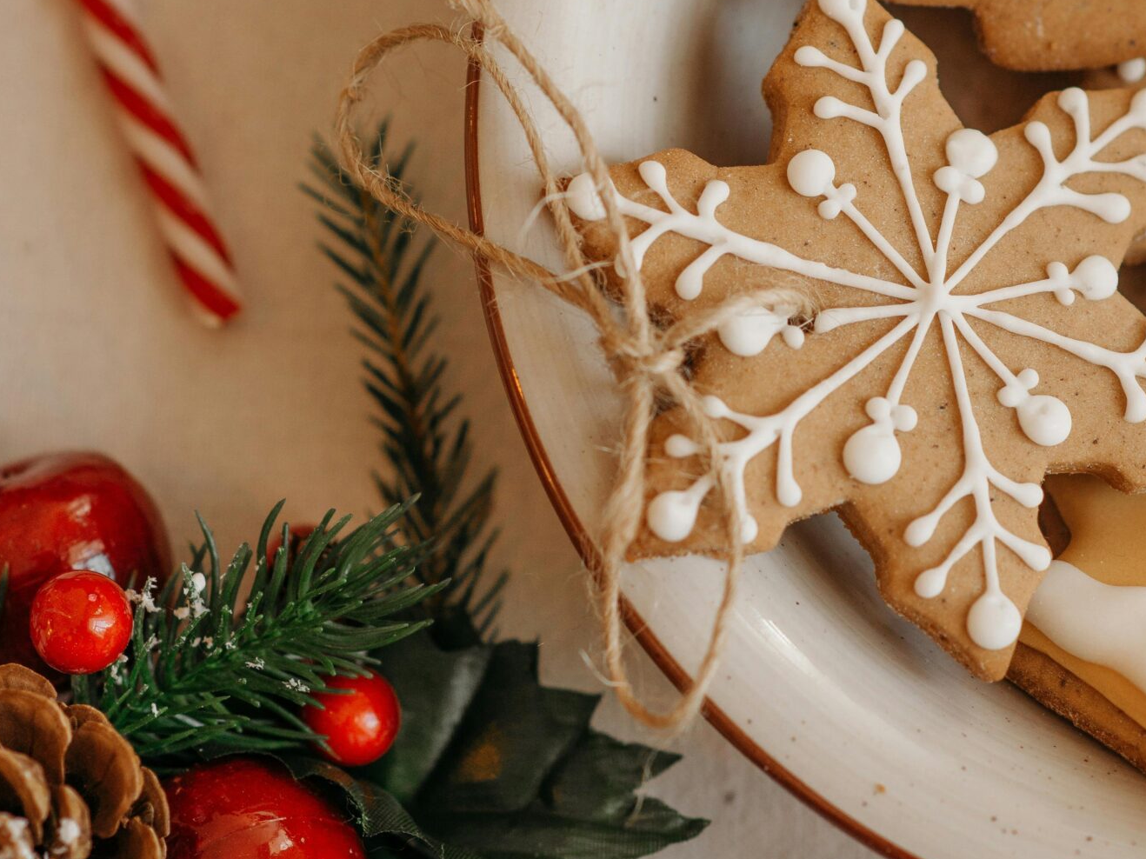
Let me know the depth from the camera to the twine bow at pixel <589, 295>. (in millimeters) 248 mm from the camera.
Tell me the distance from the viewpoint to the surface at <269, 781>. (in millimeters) Roughly 269 mm.
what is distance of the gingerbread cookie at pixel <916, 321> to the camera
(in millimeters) Looks like 259 mm.
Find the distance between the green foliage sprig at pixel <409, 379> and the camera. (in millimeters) The green foliage sprig at pixel <409, 379> sits about 317 mm away.
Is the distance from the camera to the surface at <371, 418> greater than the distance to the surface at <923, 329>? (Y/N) Y.
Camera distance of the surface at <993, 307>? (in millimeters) Roughly 262 mm.
